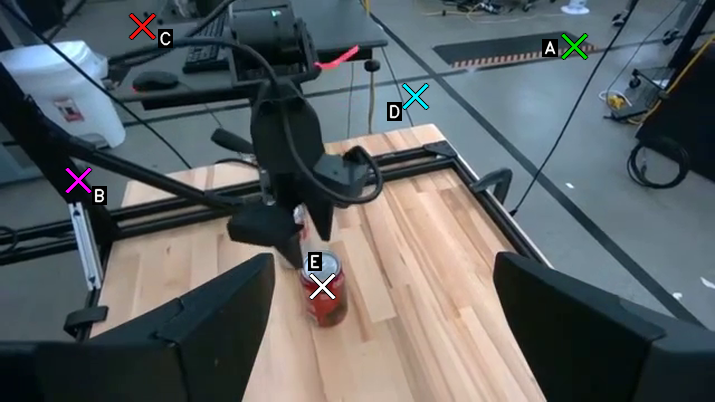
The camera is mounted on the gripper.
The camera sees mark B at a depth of 599 mm.
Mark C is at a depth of 3861 mm.
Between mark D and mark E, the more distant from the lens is mark D.
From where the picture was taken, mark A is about 3509 mm away.
